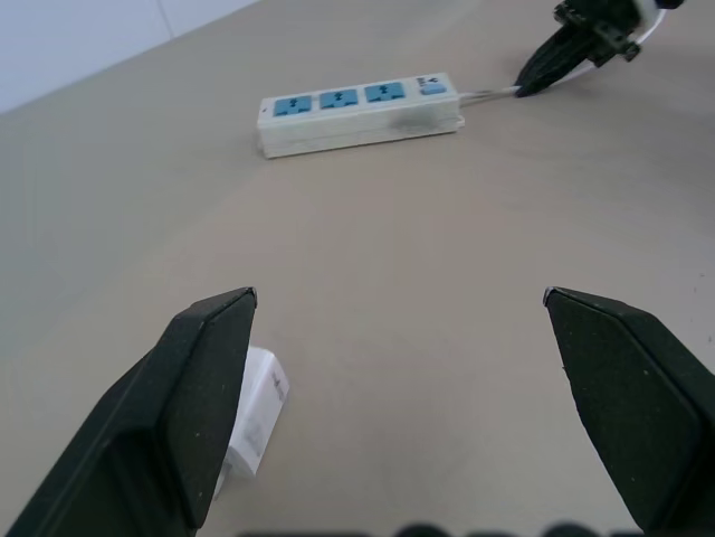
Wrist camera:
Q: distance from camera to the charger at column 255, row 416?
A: 181 millimeters
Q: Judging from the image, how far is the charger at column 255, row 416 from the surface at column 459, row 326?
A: 116 millimeters
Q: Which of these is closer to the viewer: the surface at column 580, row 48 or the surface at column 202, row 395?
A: The surface at column 202, row 395
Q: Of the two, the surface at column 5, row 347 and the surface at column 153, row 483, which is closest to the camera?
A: The surface at column 153, row 483
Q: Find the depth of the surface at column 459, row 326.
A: 236 millimeters
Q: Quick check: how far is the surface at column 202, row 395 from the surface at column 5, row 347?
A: 262 millimeters
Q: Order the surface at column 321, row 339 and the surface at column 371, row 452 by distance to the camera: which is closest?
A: The surface at column 371, row 452
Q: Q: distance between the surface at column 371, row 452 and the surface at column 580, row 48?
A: 382 millimeters
